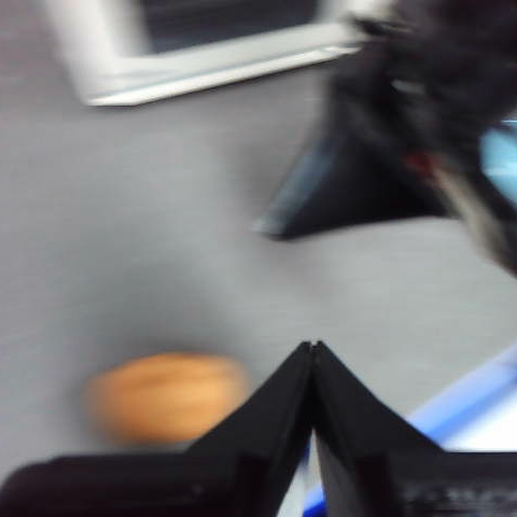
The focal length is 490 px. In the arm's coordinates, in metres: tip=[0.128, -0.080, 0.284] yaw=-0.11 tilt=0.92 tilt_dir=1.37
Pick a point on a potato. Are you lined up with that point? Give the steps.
Potato: pixel (169, 397)
Where the gripper would land, going straight down: (269, 501)
Offset right in the image ≈ -0.076 m
Offset up in the image ≈ 0.062 m
Image right, in the arm's axes = (cos(yaw), sin(yaw)) = (cos(-0.11), sin(-0.11)) = (0.994, -0.110)
Image up, in the arm's axes = (-sin(yaw), cos(yaw)) = (0.110, 0.994)
Move = offset right · image right + offset up · image up = -0.076 · (0.994, -0.110) + 0.062 · (0.110, 0.994) = (-0.069, 0.070) m
Goal = tip + move = (0.128, -0.080) + (-0.069, 0.070) = (0.059, -0.010) m
Distance to move = √((-0.069)² + 0.070²) = 0.098 m
Lined up (within 0.02 m)? 0.098 ≥ 0.02, so no
